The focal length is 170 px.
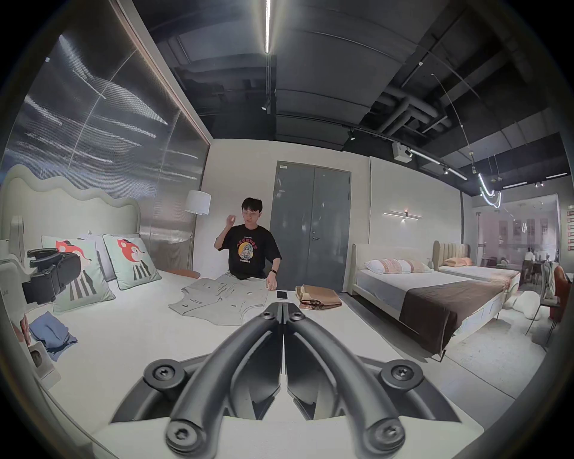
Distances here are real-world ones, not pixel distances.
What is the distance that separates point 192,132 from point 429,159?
425.9 cm

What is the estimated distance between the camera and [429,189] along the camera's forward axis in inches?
126.71

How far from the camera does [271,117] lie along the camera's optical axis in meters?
3.014

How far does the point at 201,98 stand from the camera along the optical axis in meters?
2.635

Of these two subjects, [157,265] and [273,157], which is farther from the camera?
[273,157]

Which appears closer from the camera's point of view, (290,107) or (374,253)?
(290,107)

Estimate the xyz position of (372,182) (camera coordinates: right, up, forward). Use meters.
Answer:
(1.754, 0.974, 3.105)

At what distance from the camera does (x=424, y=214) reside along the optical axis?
316.2 cm

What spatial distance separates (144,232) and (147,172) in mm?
680

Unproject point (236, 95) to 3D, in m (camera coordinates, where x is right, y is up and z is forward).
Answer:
(-1.044, 2.771, 2.661)

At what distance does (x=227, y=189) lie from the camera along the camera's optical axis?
9.557ft

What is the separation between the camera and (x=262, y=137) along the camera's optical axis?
3.000 meters

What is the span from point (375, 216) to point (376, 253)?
760mm

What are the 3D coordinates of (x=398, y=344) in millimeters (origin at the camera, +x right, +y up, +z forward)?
(1078, -1101, 1157)

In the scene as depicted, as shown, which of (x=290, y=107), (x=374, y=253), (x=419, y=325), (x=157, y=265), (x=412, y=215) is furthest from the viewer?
(x=412, y=215)

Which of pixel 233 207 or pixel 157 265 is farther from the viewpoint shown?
pixel 233 207

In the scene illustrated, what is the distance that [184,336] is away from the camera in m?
0.512

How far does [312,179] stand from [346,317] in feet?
8.573

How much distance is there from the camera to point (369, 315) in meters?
1.946

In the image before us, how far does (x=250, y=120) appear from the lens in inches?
118.01

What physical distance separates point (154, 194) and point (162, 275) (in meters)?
1.086

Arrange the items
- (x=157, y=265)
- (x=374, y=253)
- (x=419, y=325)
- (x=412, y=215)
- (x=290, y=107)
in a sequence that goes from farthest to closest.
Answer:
(x=412, y=215), (x=374, y=253), (x=290, y=107), (x=157, y=265), (x=419, y=325)

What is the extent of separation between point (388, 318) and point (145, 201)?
3.275 meters
